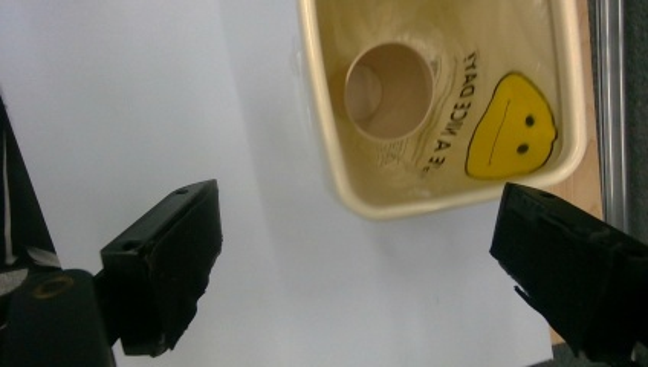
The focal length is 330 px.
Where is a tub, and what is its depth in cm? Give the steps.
Pixel: (367, 201)
Endpoints: (318, 112), (579, 80)
Apparent size = sqrt((579 - 318)^2 + (112 - 80)^2) = 263 px
True size: about 16.0 cm
Depth = focal length * true size / apparent size = 330 * 16.0 / 263 = 20.1 cm
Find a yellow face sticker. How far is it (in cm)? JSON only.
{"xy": [511, 126], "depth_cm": 25.1}
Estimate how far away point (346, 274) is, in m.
0.358
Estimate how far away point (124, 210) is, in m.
0.327
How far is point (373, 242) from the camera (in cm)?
35.6
